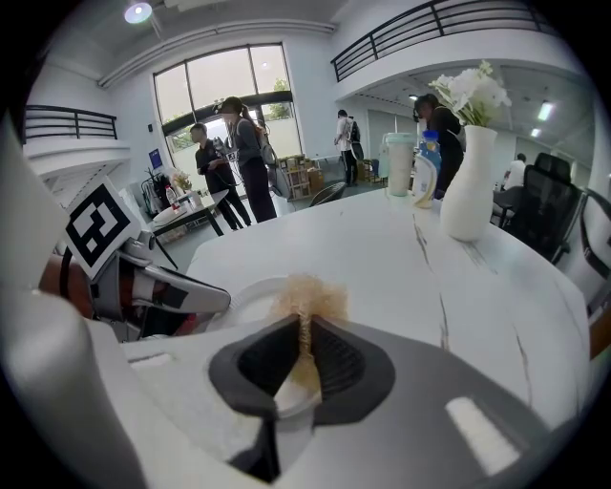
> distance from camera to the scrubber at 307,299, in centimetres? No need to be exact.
I'd estimate 11 centimetres.
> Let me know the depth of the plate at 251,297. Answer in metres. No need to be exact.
It's 0.18 metres away.
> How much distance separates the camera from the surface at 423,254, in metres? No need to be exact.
Maybe 0.19 metres.
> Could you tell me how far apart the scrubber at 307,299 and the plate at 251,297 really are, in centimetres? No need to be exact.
Close to 10 centimetres.
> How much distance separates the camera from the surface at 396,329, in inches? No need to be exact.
Estimated at 5 inches.
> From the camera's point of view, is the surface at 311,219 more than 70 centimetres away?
no
